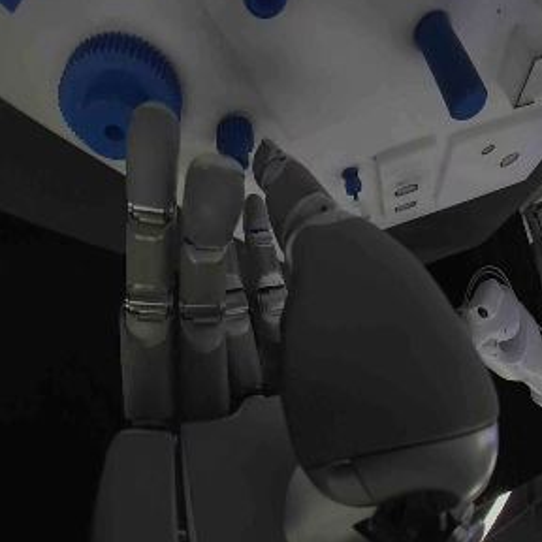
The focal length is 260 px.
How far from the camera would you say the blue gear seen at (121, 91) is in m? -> 0.085 m.
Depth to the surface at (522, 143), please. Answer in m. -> 0.147 m.
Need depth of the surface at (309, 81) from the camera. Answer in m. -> 0.100 m.
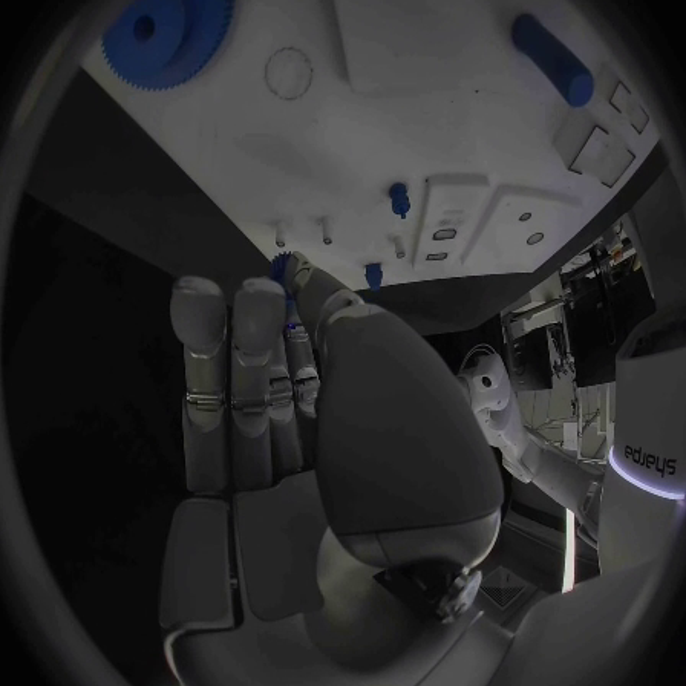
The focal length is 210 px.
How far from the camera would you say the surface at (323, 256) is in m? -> 0.211 m.
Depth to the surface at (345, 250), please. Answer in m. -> 0.206 m.
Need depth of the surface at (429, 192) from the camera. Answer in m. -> 0.131 m.
